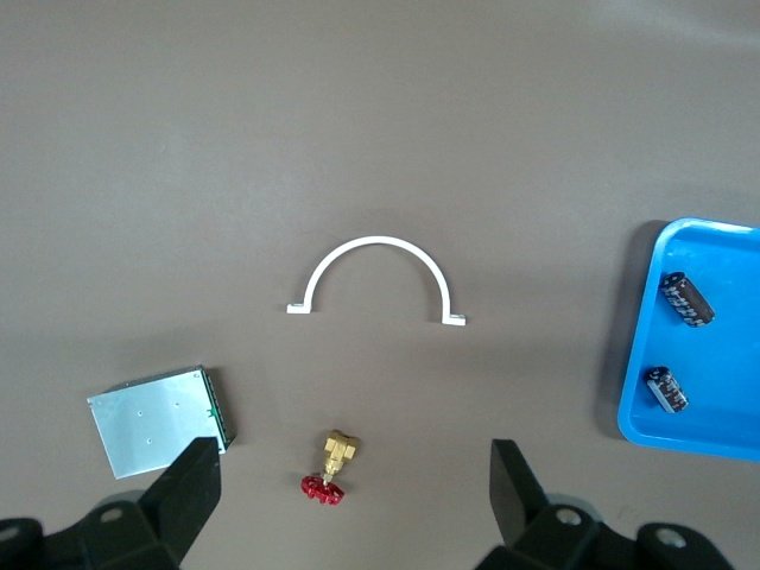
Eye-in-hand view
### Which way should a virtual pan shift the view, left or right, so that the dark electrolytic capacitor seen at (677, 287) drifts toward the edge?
left

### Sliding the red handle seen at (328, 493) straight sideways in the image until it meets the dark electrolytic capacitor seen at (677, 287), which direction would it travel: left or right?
right

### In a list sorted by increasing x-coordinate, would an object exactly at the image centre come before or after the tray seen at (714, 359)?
before

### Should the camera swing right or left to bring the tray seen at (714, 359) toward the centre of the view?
right

